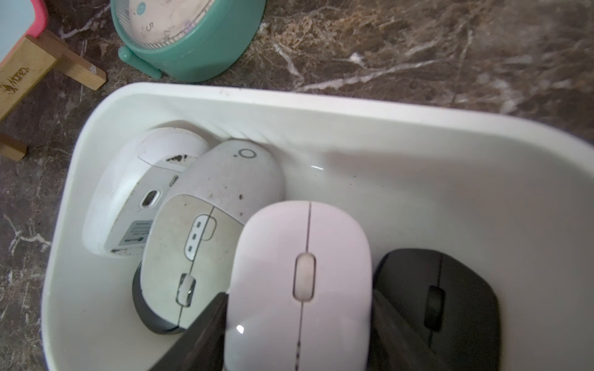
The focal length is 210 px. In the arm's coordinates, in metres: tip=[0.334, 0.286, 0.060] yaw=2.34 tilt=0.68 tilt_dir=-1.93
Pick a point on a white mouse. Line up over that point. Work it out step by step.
White mouse: at (302, 257)
Going straight down, the gripper lands at: (295, 304)
Offset right in the picture ≈ 0.008 m
Offset up in the picture ≈ 0.021 m
Picture right, in the arm's axes = (cos(yaw), sin(yaw)) = (cos(2.34), sin(2.34)) = (-0.696, 0.718)
Picture up, in the arm's axes = (-sin(yaw), cos(yaw)) = (-0.718, -0.696)
Move = offset right · picture right + offset up · picture up = 0.008 · (-0.696, 0.718) + 0.021 · (-0.718, -0.696) = (-0.021, -0.009) m
Target = tip + move = (0.334, 0.286) + (-0.021, -0.009) = (0.313, 0.277) m
Length of the move = √((-0.021)² + (-0.009)²) = 0.023 m
Lined up before the move (within 0.02 m)? 0.023 ≥ 0.02, so no
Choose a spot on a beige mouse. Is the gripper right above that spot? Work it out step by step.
Beige mouse: at (206, 231)
Going straight down, the gripper lands at: (295, 304)
Offset right in the picture ≈ -0.045 m
Offset up in the picture ≈ 0.030 m
Picture right, in the arm's axes = (cos(yaw), sin(yaw)) = (cos(2.34), sin(2.34)) = (-0.696, 0.718)
Picture up, in the arm's axes = (-sin(yaw), cos(yaw)) = (-0.718, -0.696)
Move = offset right · picture right + offset up · picture up = -0.045 · (-0.696, 0.718) + 0.030 · (-0.718, -0.696) = (0.010, -0.053) m
Target = tip + move = (0.334, 0.286) + (0.010, -0.053) = (0.344, 0.233) m
Length of the move = √(0.010² + (-0.053)²) = 0.054 m
Lined up (within 0.02 m)? 0.054 ≥ 0.02, so no
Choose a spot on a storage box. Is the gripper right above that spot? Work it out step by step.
Storage box: at (322, 105)
Going straight down, the gripper lands at: (295, 304)
Offset right in the picture ≈ 0.019 m
Offset up in the picture ≈ 0.075 m
Picture right, in the arm's axes = (cos(yaw), sin(yaw)) = (cos(2.34), sin(2.34)) = (-0.696, 0.718)
Picture up, in the arm's axes = (-sin(yaw), cos(yaw)) = (-0.718, -0.696)
Move = offset right · picture right + offset up · picture up = 0.019 · (-0.696, 0.718) + 0.075 · (-0.718, -0.696) = (-0.067, -0.039) m
Target = tip + move = (0.334, 0.286) + (-0.067, -0.039) = (0.267, 0.247) m
Length of the move = √((-0.067)² + (-0.039)²) = 0.078 m
Lined up (within 0.02 m)? 0.078 ≥ 0.02, so no
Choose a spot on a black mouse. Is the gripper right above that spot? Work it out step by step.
Black mouse: at (440, 296)
Going straight down, the gripper lands at: (295, 304)
Offset right in the picture ≈ 0.063 m
Offset up in the picture ≈ 0.003 m
Picture right, in the arm's axes = (cos(yaw), sin(yaw)) = (cos(2.34), sin(2.34)) = (-0.696, 0.718)
Picture up, in the arm's axes = (-sin(yaw), cos(yaw)) = (-0.718, -0.696)
Move = offset right · picture right + offset up · picture up = 0.063 · (-0.696, 0.718) + 0.003 · (-0.718, -0.696) = (-0.046, 0.043) m
Target = tip + move = (0.334, 0.286) + (-0.046, 0.043) = (0.288, 0.329) m
Length of the move = √((-0.046)² + 0.043²) = 0.063 m
Lined up (within 0.02 m)? 0.063 ≥ 0.02, so no
